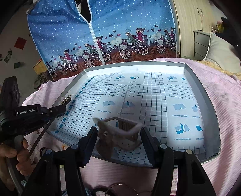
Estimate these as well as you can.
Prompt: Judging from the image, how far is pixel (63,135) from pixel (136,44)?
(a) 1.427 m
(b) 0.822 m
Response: b

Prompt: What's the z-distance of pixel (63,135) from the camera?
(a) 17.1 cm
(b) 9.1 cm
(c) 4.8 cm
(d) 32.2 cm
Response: a

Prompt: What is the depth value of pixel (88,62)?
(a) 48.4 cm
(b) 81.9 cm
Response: b

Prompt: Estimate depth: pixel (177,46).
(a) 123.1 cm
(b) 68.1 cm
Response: b

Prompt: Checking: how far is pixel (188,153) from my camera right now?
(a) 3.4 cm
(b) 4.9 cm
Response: b

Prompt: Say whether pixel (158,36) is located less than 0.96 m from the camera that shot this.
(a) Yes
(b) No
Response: a

